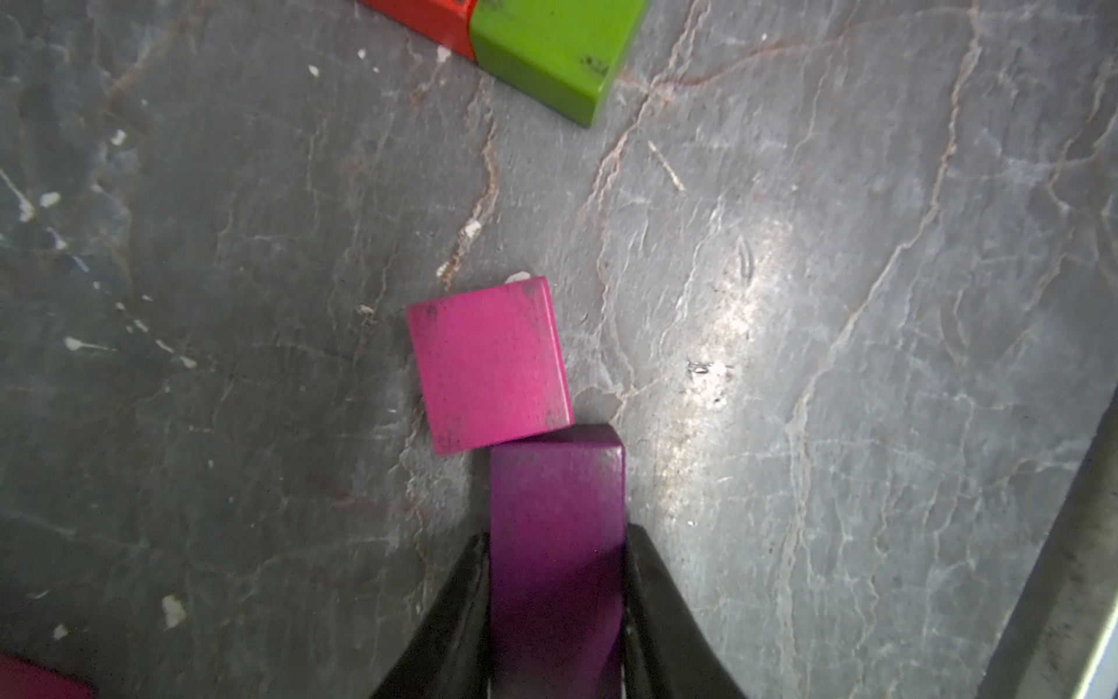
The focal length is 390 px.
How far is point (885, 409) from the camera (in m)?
0.100
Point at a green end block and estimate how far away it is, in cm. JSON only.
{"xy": [557, 55], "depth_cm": 8.1}
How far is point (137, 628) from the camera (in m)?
0.095
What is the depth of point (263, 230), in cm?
9.3
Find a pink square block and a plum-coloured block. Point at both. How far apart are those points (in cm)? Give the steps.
Pink square block: at (491, 363), depth ~ 8.1 cm
Plum-coloured block: at (557, 483), depth ~ 8.1 cm
Offset in the image plane ~ 2.7 cm
Depth offset = 8.1 - 8.1 = 0.0 cm
Distance = sqrt(offset in the image plane**2 + depth offset**2) = sqrt(2.7**2 + 0.0**2) = 2.7 cm
